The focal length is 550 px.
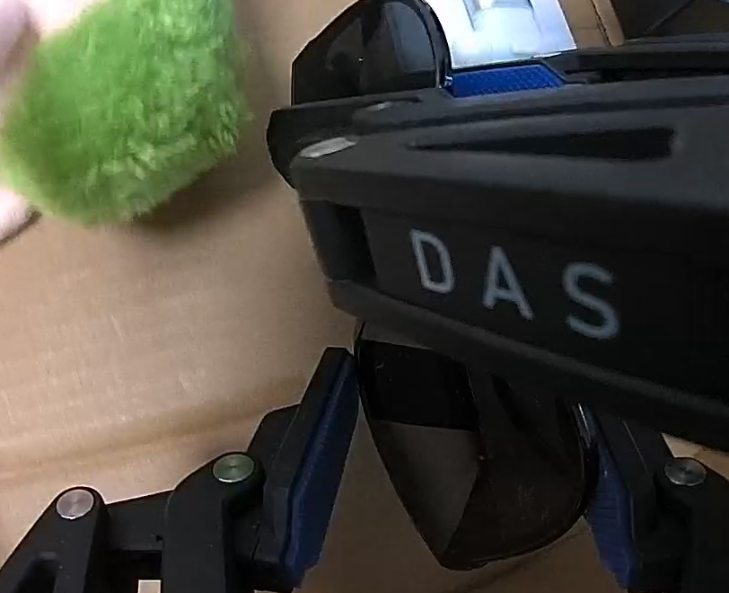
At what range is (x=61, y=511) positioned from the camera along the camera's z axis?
0.251ft

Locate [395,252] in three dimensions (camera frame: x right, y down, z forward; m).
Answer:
(0.004, -0.005, 0.065)

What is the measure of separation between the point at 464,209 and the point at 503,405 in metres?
0.058

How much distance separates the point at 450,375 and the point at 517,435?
1.8cm

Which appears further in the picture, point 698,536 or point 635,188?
point 698,536

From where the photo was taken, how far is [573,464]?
90 millimetres

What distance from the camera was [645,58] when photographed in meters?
0.073

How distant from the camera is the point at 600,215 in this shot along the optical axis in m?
0.039

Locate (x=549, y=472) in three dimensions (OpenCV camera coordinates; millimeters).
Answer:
(33, 34, 95)

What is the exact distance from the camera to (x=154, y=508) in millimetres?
85

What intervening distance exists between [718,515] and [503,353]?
0.047 metres

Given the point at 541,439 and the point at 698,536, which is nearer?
the point at 698,536

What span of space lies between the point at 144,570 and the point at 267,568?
0.076 feet

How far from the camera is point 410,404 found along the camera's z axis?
11.8cm

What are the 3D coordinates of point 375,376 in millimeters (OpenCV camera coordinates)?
(2, 18, 124)

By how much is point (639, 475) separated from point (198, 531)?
6.8 cm

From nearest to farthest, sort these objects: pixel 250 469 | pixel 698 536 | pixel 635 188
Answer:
pixel 635 188
pixel 698 536
pixel 250 469

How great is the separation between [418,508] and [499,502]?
0.026 m

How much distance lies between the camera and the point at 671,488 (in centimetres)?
7.3

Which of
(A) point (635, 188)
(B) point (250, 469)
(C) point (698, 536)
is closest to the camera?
(A) point (635, 188)

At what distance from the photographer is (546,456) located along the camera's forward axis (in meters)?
0.095

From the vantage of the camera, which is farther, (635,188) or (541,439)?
(541,439)

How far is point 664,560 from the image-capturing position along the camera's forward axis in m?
0.066
